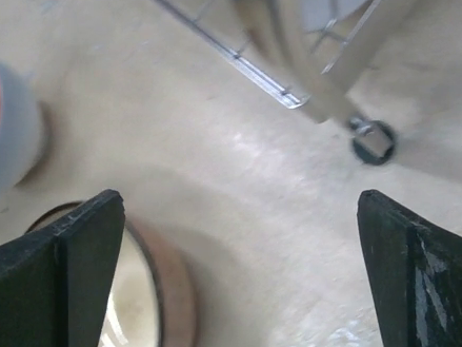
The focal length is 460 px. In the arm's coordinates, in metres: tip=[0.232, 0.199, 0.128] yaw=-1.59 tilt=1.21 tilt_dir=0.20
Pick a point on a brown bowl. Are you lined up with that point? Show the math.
Brown bowl: pixel (175, 303)
Where the gripper would land if lowered vertically: (352, 227)
Offset right in the image ≈ -0.078 m
Offset up in the image ≈ -0.038 m
Image right, in the arm's axes = (cos(yaw), sin(yaw)) = (cos(-1.59), sin(-1.59)) = (-0.019, -1.000)
Image up, in the arm's axes = (-sin(yaw), cos(yaw)) = (1.000, -0.019)
Move = offset right × image right + offset up × image up = -0.078 × (-0.019, -1.000) + (-0.038) × (1.000, -0.019) = (-0.037, 0.079) m
Goal = tip + move = (0.232, 0.199) + (-0.037, 0.079) = (0.195, 0.278) m
Distance to move = √((-0.037)² + 0.079²) = 0.087 m
Lined up (within 0.02 m)? 0.087 ≥ 0.02, so no
